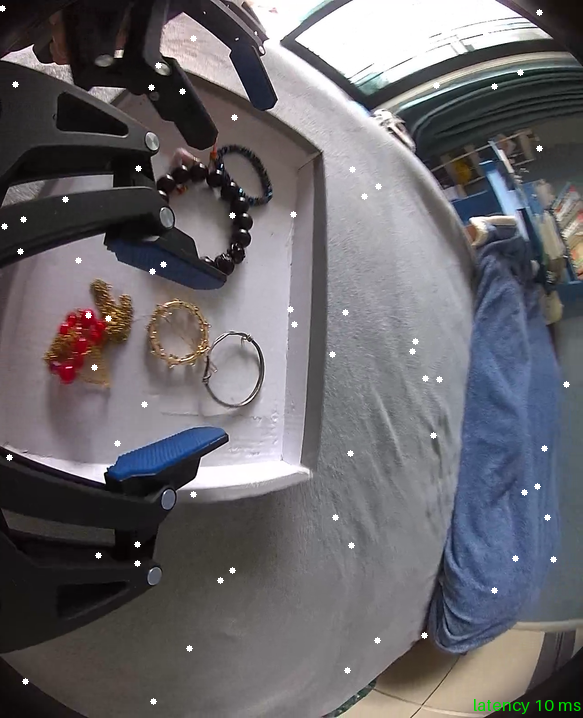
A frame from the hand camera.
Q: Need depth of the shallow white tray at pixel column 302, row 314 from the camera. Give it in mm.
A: 204
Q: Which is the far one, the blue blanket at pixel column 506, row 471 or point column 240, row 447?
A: blue blanket at pixel column 506, row 471
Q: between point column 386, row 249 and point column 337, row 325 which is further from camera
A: point column 386, row 249
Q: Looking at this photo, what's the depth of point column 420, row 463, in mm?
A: 363
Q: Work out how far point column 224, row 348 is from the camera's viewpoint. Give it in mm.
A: 176
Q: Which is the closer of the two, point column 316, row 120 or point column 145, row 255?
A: point column 145, row 255
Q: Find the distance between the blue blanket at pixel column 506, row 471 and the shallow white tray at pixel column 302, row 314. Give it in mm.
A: 737
